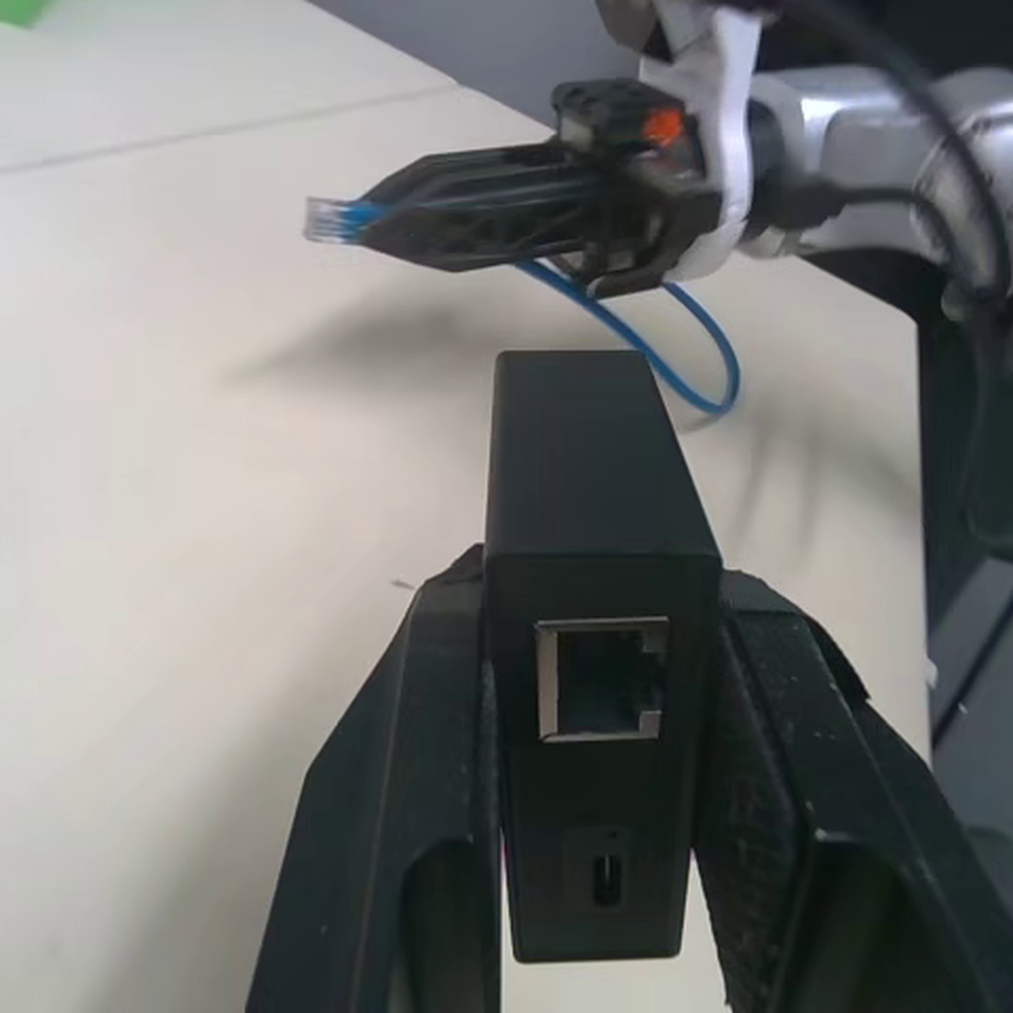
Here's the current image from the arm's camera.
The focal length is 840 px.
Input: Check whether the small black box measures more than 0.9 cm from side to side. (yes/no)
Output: yes
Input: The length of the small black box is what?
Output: ~7.2 cm
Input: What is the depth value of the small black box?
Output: ~7.1 cm
